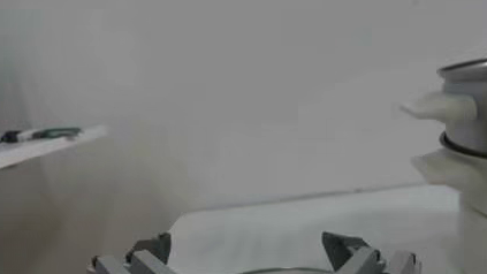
The span of the handle @ (440, 106) along its longest direction is 6.5 cm.
